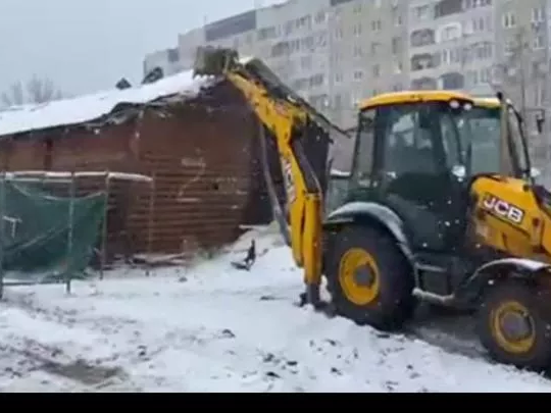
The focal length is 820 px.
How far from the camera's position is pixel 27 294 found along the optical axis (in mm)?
11146

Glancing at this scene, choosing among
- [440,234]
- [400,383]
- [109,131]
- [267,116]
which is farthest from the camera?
[109,131]

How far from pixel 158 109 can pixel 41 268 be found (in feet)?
15.3

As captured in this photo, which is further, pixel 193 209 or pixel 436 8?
pixel 436 8

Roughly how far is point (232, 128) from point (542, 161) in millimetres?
28477

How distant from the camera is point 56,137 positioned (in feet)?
56.6

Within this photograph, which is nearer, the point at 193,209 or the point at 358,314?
the point at 358,314

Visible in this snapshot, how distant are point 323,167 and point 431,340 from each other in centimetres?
314

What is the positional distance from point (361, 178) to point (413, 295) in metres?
1.46

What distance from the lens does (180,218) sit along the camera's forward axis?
15.8 m

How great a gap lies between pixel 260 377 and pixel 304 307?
10.1 ft

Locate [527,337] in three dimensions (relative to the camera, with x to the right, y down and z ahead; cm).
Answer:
(220, 114, 727)

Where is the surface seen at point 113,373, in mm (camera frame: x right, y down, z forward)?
(-1399, 1449, 7051)

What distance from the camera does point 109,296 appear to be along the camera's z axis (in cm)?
1115

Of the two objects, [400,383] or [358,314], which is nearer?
[400,383]

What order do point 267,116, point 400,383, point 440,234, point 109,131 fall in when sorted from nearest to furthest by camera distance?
point 400,383 < point 440,234 < point 267,116 < point 109,131

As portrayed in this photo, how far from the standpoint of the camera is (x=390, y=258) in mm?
8751

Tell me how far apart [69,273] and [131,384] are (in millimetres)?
5284

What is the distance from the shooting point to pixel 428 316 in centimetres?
955

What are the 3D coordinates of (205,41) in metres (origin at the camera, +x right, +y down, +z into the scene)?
(-6.79, -16.07, 79.54)

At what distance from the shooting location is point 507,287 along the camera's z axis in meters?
7.44

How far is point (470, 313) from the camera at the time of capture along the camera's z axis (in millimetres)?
9290

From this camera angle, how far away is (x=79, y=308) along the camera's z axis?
1016 centimetres
